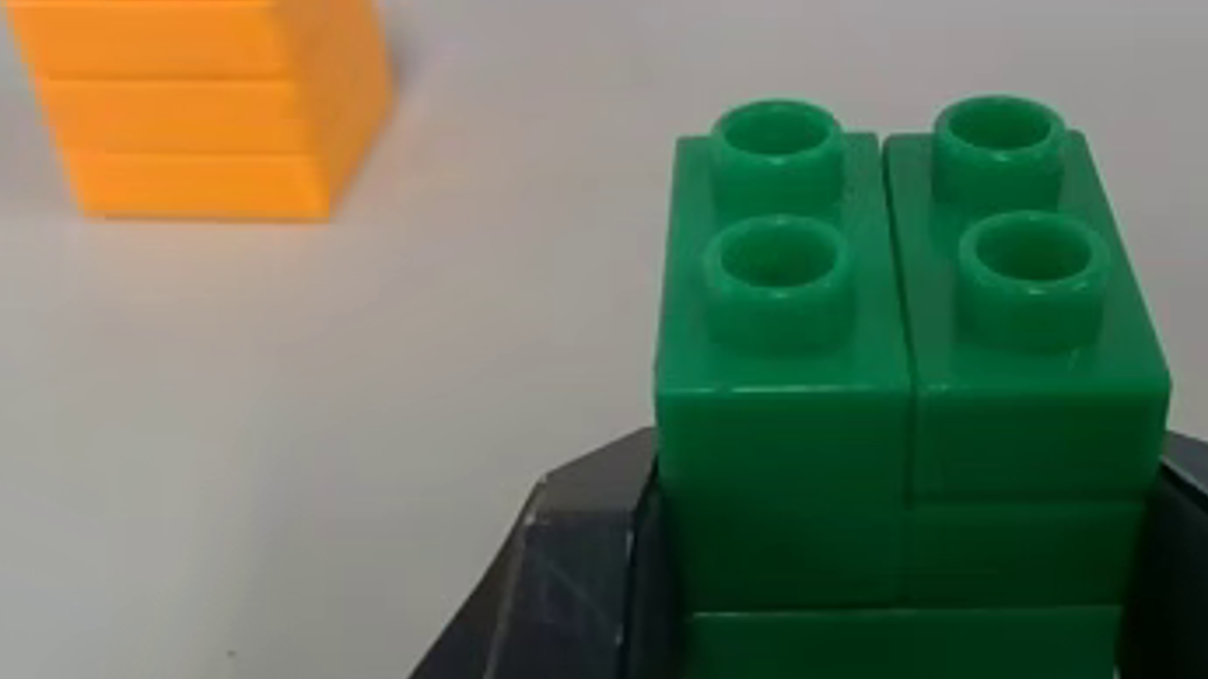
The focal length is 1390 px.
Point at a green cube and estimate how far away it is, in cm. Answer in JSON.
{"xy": [782, 365], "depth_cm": 8.3}
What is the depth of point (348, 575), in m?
0.116
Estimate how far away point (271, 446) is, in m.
0.135
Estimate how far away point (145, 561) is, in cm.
12.3
